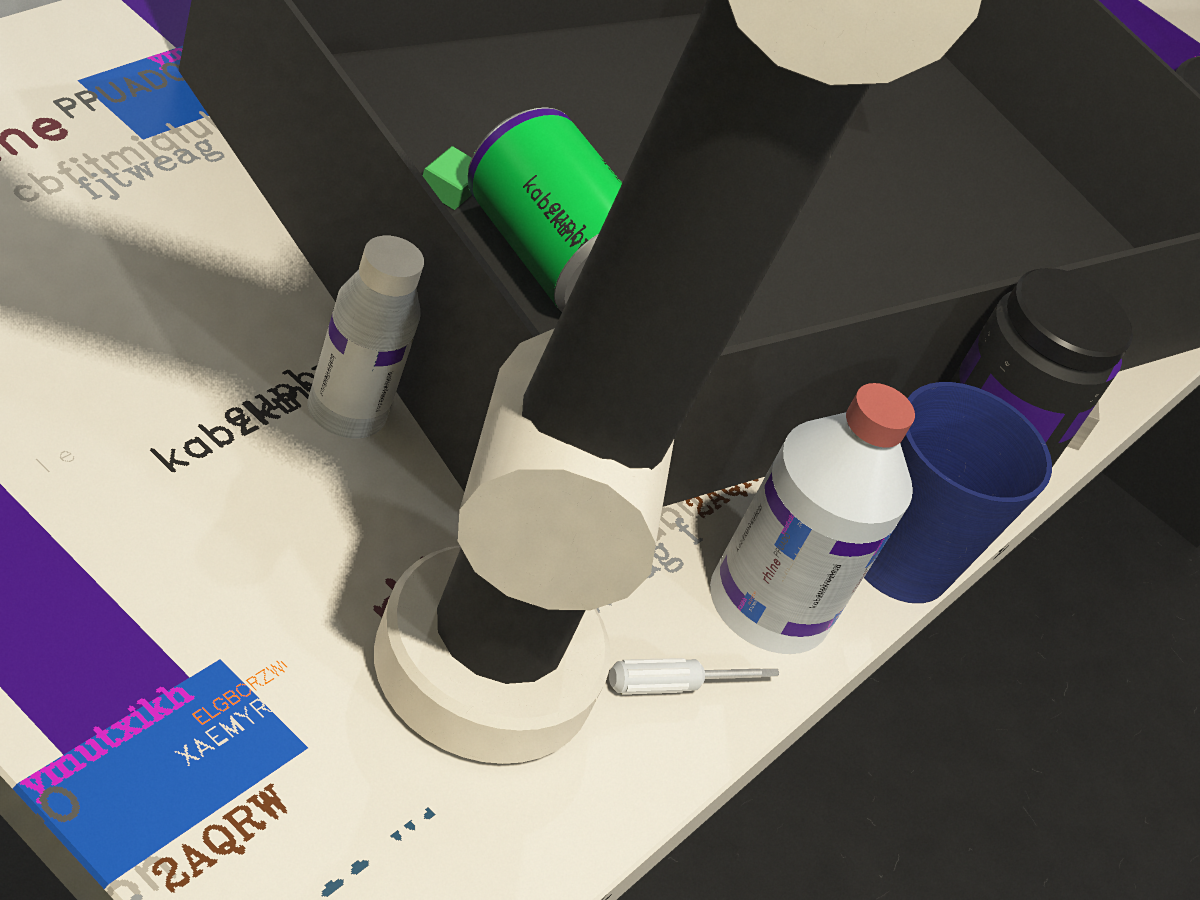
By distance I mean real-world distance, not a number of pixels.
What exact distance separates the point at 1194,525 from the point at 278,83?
1.796 metres

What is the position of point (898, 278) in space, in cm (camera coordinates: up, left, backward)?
(11.2, -19.4, -124.3)

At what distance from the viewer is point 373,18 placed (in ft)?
3.995

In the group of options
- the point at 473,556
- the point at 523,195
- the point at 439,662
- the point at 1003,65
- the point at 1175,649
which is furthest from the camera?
the point at 1175,649

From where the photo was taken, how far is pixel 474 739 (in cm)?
86.9

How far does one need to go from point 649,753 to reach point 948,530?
0.660 ft

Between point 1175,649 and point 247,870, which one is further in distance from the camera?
point 1175,649

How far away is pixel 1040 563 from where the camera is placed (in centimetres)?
244.0

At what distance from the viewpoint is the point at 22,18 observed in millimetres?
1155

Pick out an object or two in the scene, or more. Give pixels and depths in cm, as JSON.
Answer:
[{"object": "can", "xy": [544, 194], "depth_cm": 108.6}, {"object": "bottle", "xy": [368, 340], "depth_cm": 95.1}]

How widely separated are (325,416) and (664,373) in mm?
306

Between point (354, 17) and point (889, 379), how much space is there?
1.367 feet

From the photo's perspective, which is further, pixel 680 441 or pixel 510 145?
pixel 510 145

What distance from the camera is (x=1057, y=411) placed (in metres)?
1.040

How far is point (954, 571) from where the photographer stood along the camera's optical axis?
3.359 feet

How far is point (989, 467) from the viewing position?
104.1 cm

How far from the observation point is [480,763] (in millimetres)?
885

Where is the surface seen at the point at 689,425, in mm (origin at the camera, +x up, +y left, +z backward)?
(13, -46, -984)
